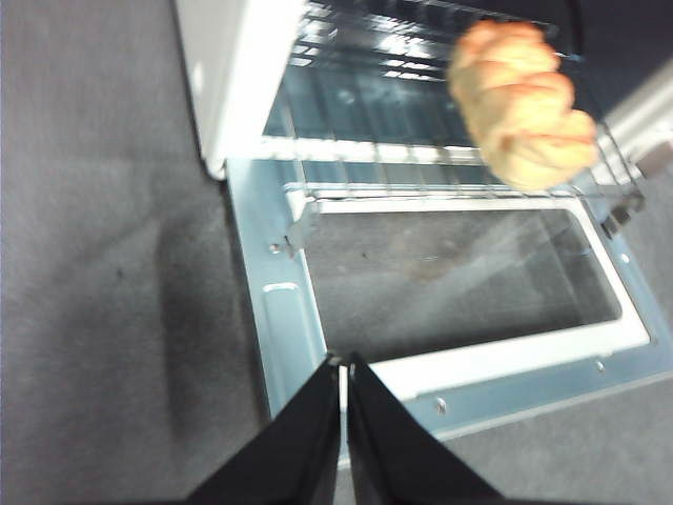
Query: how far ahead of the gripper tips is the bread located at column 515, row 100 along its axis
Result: That'd be 15.2cm.
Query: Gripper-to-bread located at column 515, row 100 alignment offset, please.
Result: It needs 9.1cm to the right and 5.8cm up.
